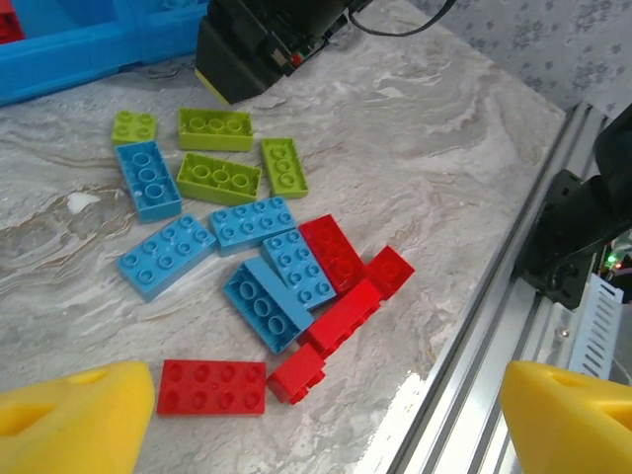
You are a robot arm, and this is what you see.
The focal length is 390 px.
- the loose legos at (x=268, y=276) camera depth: 27.4 cm
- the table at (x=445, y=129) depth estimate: 47.4 cm
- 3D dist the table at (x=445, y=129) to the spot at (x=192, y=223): 33.4 cm
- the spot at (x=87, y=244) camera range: 27.9 cm
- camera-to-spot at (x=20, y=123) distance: 31.3 cm
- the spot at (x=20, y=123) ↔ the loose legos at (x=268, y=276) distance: 24.4 cm
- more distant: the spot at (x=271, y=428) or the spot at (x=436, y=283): The spot at (x=436, y=283)
